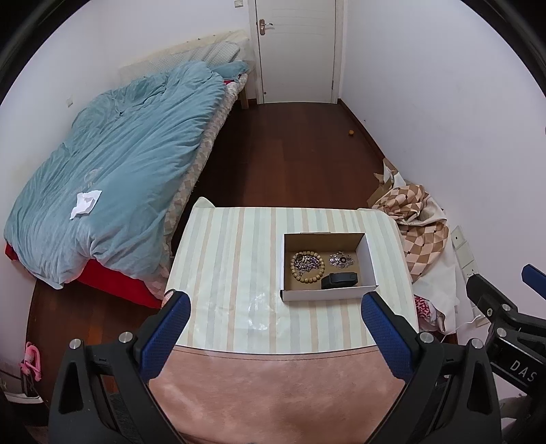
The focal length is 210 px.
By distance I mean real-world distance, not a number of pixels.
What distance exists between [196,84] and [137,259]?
117.6cm

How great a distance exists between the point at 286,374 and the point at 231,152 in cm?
150.2

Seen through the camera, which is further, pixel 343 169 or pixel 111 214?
pixel 343 169

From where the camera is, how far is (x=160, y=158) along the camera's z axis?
1.742ft

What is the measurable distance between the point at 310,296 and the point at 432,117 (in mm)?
1030

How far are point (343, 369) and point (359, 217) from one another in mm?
377

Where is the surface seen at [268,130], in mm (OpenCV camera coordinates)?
(-54, -874, 1670)

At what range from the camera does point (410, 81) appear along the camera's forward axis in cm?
75.5

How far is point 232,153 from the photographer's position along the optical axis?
4.893 ft

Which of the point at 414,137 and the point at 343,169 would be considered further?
the point at 343,169

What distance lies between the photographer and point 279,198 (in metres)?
1.19

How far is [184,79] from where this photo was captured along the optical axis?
1.10 meters

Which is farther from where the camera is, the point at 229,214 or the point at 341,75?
the point at 341,75

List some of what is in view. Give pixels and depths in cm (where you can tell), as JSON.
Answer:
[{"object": "table", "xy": [225, 259], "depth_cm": 47.3}, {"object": "blue quilt", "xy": [113, 184], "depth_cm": 42.1}, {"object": "black case", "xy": [339, 279], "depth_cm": 37.7}, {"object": "wooden bead bracelet", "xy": [306, 266]}, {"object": "open cardboard box", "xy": [370, 264], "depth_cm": 38.3}, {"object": "white door", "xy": [297, 51]}]

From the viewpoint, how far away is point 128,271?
1.351ft

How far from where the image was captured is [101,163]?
1.955 ft

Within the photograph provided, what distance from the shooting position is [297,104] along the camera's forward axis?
81.06 inches

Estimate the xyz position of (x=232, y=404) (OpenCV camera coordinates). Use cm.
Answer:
(-7.7, 32.1, 28.8)
